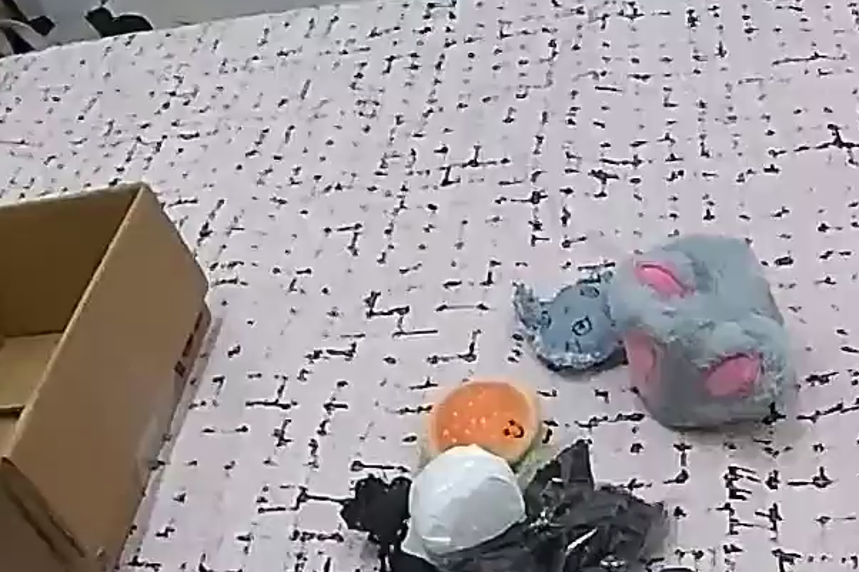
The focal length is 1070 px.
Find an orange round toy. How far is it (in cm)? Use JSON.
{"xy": [485, 420], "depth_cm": 46.8}
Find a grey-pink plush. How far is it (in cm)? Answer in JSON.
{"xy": [699, 341], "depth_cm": 43.4}
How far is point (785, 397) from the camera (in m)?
0.467
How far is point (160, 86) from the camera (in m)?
0.908
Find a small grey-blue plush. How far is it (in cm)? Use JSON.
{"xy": [571, 320], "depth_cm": 52.7}
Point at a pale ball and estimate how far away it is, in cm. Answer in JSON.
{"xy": [467, 501], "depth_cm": 40.5}
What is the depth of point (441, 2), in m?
0.863
